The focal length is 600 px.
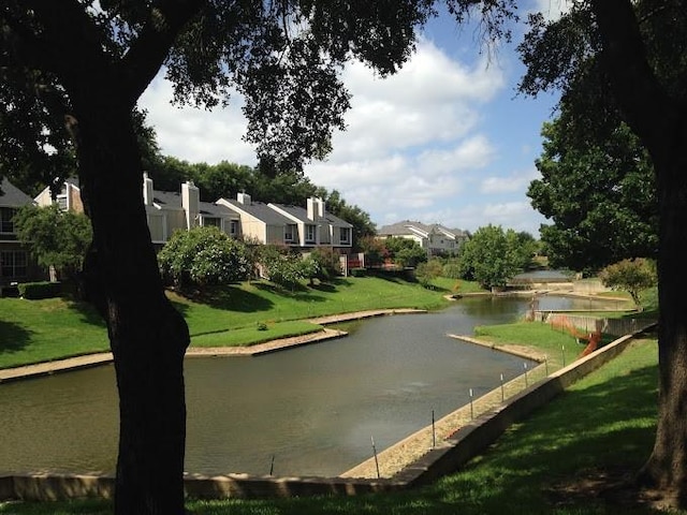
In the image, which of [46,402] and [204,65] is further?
[46,402]

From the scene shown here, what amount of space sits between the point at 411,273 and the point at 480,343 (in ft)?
148

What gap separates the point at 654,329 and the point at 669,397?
72.0 feet

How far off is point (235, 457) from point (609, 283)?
1258 inches

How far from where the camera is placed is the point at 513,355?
2998cm

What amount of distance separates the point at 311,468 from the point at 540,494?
790 centimetres

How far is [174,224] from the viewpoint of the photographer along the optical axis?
185 ft

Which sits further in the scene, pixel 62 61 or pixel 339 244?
pixel 339 244

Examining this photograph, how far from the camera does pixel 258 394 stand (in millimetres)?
22281

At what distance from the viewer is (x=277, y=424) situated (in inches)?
716

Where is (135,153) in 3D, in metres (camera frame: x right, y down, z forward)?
(-1.94, -0.97, 5.57)

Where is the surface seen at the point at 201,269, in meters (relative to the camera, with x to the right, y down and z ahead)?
(-10.79, 0.94, 45.28)

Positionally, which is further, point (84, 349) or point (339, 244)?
point (339, 244)

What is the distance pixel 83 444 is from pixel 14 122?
10.1m

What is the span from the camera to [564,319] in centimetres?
3422

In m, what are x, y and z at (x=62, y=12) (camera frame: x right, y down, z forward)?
(-2.53, -2.21, 5.38)

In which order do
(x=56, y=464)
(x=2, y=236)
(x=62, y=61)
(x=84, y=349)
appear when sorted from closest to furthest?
(x=62, y=61), (x=56, y=464), (x=84, y=349), (x=2, y=236)

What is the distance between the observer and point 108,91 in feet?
17.7

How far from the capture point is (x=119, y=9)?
8891 millimetres

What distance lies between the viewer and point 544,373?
2356cm

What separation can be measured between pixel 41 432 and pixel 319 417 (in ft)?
27.6

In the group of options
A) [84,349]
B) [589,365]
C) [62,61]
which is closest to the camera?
[62,61]

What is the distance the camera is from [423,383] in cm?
2377
